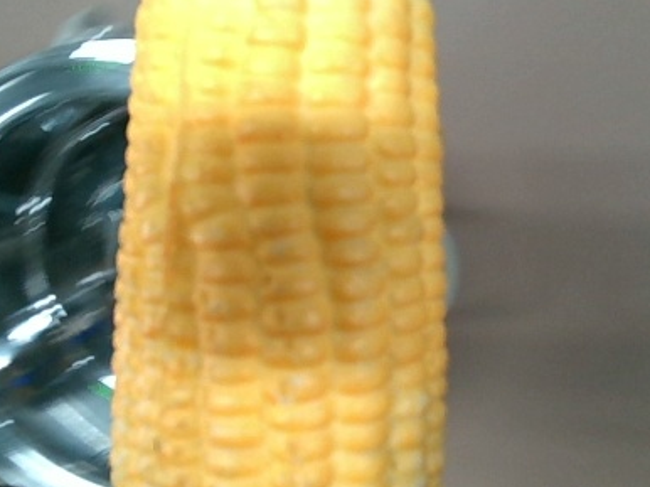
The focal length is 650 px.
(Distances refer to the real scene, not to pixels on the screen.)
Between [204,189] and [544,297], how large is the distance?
347mm

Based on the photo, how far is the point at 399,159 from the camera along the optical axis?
0.096 m

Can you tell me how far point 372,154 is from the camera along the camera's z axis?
0.093 meters

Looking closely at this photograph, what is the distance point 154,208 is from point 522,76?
0.323 metres

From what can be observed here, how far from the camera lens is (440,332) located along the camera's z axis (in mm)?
103

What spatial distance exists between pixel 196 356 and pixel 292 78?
0.042 metres

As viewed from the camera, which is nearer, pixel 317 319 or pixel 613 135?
pixel 317 319

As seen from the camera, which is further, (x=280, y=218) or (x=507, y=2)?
(x=507, y=2)

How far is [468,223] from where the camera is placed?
398mm

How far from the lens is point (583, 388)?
410mm

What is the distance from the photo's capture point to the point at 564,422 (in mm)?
417

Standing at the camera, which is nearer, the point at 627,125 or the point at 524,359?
the point at 627,125

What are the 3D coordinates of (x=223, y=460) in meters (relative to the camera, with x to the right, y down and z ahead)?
(-0.015, 0.031, 0.095)

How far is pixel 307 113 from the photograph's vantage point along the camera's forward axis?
0.091 meters

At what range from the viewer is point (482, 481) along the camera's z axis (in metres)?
0.438

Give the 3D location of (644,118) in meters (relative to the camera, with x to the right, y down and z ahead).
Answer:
(0.183, -0.071, 0.365)
